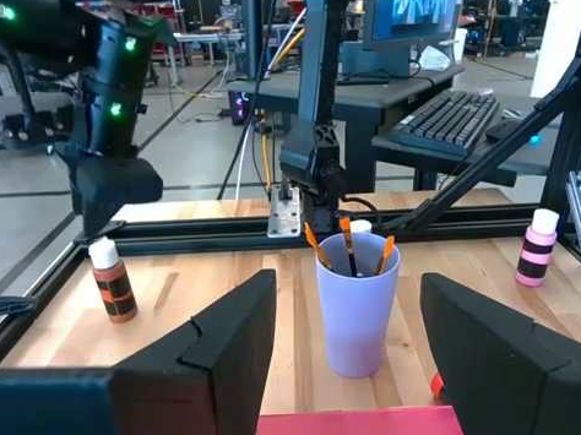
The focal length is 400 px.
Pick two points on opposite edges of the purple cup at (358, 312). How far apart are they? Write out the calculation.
Actual size ≈ 14.3 cm
Opposite edges: (358, 233), (358, 376)
Apparent size = 376 - 233 = 143 px
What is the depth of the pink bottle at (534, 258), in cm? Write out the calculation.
Actual size ≈ 10.2 cm
Opposite edges: (528, 286), (547, 210)
Apparent size = √((547 - 528)² + (286 - 210)²) = 78 px
Depth = focal length · actual size / apparent size = 400 · 10.2 / 78 = 52.3 cm
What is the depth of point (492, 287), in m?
0.513
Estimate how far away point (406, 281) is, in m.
0.528
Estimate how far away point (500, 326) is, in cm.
7.3
